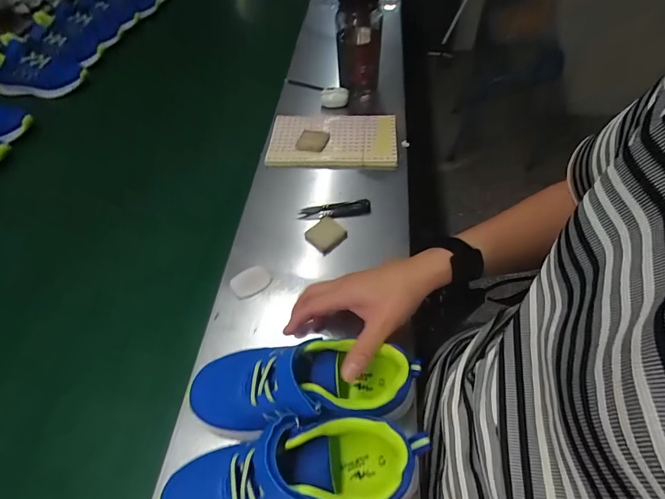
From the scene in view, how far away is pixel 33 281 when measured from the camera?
40.2 cm

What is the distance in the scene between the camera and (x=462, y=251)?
0.349m

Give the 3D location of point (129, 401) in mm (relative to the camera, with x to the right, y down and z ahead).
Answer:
(-237, 178, 419)

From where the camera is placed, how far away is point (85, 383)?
40.8cm

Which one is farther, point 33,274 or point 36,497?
point 33,274

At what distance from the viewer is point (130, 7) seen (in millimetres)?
1008

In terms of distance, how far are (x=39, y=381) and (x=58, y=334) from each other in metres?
0.051

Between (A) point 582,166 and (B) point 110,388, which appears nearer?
(A) point 582,166

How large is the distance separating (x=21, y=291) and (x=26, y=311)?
0.92 inches

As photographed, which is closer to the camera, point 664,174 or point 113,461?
point 664,174

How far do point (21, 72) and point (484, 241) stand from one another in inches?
39.98

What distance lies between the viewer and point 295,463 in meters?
0.283

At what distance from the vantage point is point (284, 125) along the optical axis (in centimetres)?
61.3

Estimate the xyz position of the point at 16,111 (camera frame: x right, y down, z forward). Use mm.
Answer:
(-617, -270, 700)

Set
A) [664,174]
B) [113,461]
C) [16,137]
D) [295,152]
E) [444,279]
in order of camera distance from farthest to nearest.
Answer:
[16,137] > [295,152] > [113,461] > [444,279] > [664,174]

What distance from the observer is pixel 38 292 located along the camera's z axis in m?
0.403

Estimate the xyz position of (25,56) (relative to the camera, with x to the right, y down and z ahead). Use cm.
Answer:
(-67.7, -42.5, 79.0)

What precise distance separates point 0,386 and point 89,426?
98mm

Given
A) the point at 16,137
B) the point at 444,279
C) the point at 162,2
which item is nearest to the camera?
the point at 444,279

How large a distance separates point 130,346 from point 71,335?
0.205ft

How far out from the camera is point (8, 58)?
791 millimetres

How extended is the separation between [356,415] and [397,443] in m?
0.043

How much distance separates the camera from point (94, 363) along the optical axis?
414mm
